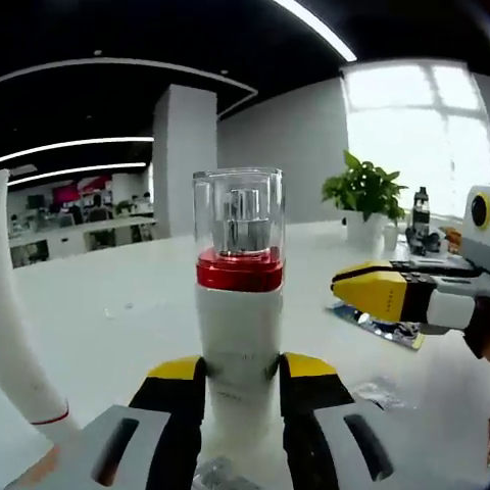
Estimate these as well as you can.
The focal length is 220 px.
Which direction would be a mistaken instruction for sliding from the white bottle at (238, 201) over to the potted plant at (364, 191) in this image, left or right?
left
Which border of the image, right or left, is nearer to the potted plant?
right
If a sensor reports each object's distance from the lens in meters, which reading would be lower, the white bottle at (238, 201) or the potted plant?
the white bottle
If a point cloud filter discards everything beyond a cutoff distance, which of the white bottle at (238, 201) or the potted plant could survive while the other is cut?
the white bottle
